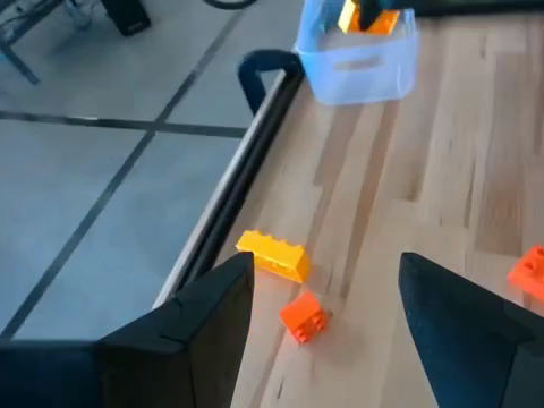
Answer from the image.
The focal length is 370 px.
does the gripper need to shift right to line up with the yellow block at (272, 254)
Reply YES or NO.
NO.

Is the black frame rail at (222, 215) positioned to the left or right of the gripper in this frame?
Left.

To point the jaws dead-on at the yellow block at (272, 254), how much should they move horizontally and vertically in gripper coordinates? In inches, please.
Left: 1.4 inches / down: 3.8 inches.

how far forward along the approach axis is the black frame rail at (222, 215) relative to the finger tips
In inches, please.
Approximately 10.5 inches.

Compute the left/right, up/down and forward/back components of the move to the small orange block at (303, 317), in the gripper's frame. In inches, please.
Left: 0.3 inches / down: 4.9 inches / forward: 5.7 inches.

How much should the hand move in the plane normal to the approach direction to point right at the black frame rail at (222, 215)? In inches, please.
Left: 3.7 inches / down: 3.4 inches.

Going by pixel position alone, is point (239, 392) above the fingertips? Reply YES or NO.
NO.

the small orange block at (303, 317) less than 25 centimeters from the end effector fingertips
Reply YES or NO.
YES.

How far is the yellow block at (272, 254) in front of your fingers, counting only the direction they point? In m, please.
Approximately 0.198 meters.

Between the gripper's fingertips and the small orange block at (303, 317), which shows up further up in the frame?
The gripper's fingertips.

